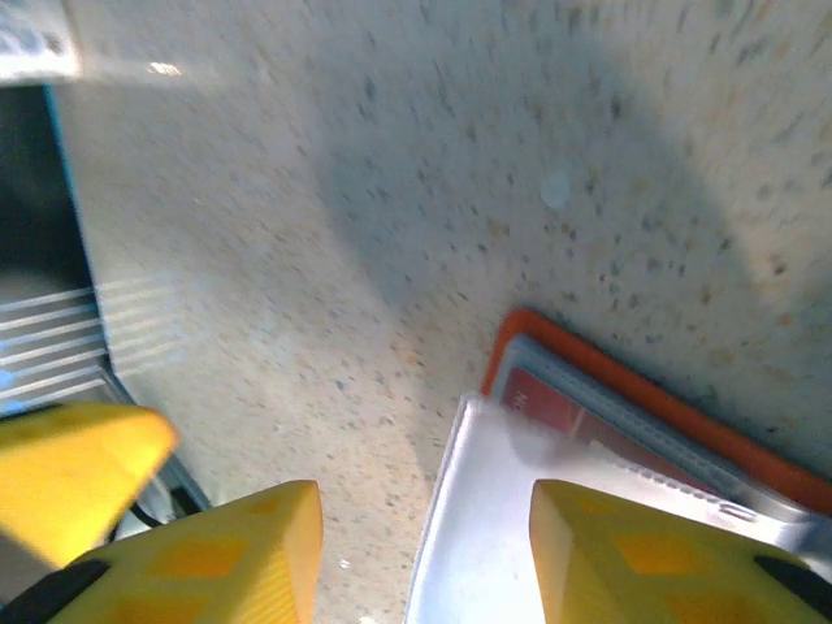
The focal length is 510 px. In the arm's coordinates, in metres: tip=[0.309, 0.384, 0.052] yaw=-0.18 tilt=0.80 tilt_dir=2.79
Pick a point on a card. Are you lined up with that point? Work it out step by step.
Card: pixel (488, 521)
Going straight down, the gripper lands at: (538, 428)
Error right in the picture ≈ -0.011 m
Error up in the picture ≈ -0.031 m
Picture right, in the arm's axes = (cos(yaw), sin(yaw)) = (cos(-0.18), sin(-0.18)) = (0.984, -0.179)
Picture up, in the arm's axes = (-sin(yaw), cos(yaw)) = (0.179, 0.984)
Move = error right * picture right + error up * picture up = -0.011 * (0.984, -0.179) + (-0.031) * (0.179, 0.984) = (-0.016, -0.029) m
Goal = tip + move = (0.309, 0.384) + (-0.016, -0.029) = (0.293, 0.355) m
Length of the move = sqrt((-0.016)^2 + (-0.029)^2) = 0.033 m
Lined up (within 0.02 m)? 0.033 >= 0.02, so no
